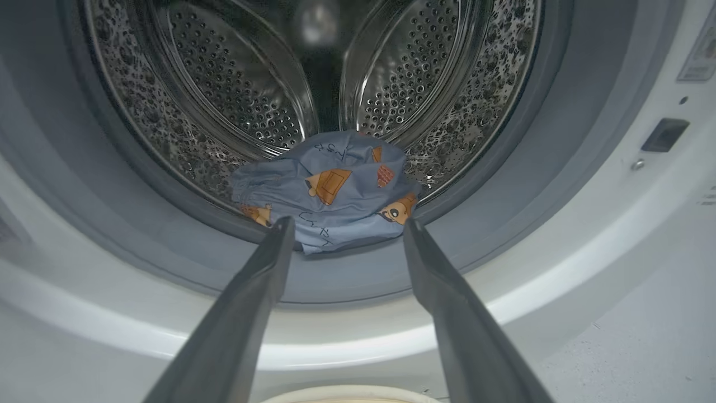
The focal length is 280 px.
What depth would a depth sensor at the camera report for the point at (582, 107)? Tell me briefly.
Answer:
The depth is 14.5 cm.
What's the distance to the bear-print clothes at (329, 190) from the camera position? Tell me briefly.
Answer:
Maybe 25.8 cm.
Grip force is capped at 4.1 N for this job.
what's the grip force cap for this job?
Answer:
4.1 N
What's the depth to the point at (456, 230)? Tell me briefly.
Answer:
I'd say 21.8 cm.
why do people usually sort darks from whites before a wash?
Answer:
So dye from the dark items doesn't bleed onto the white ones.
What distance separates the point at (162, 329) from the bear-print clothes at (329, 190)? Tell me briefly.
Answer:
approx 18.7 cm
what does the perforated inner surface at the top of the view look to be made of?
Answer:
shiny metal, likely stainless steel
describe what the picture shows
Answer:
A two-fingered gripper reaches toward a crumpled blue-grey printed cloth lying in the open drum of a front-loading washing machine.
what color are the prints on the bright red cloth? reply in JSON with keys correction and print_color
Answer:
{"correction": "the cloth is blue-grey, not bright red", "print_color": "orange-brown"}
